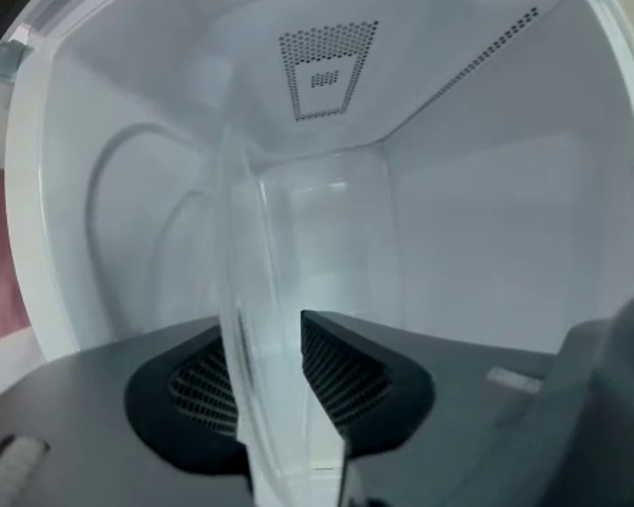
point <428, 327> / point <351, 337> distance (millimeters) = 194
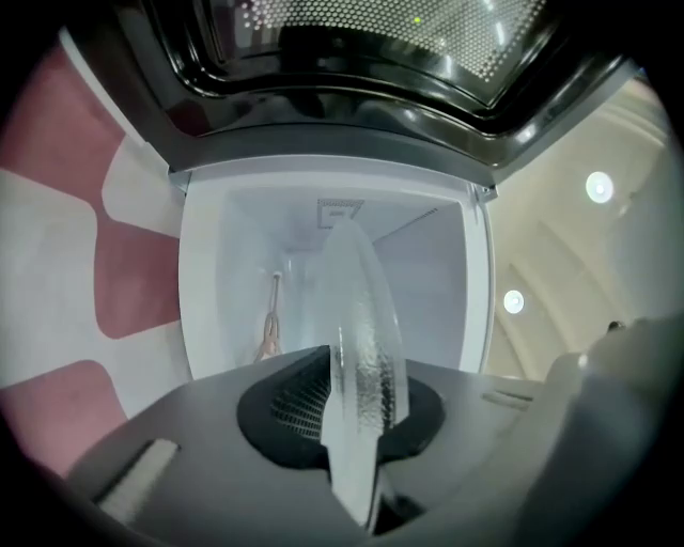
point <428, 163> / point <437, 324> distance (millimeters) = 130
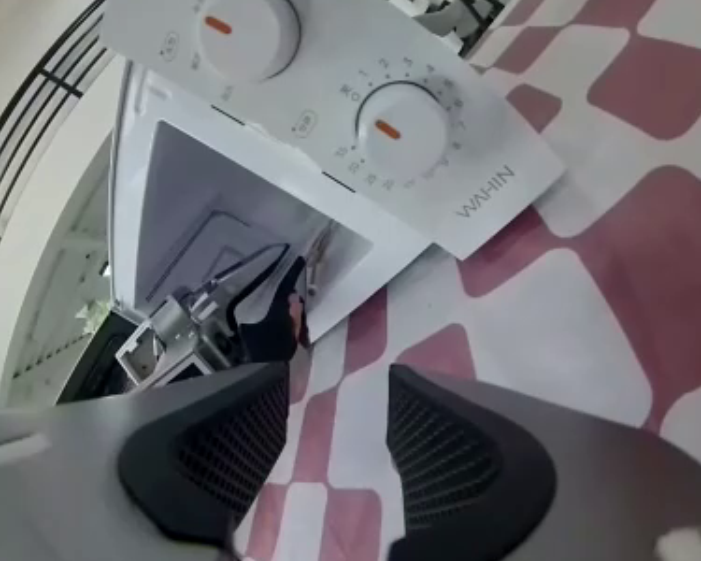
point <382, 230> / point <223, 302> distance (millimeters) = 156
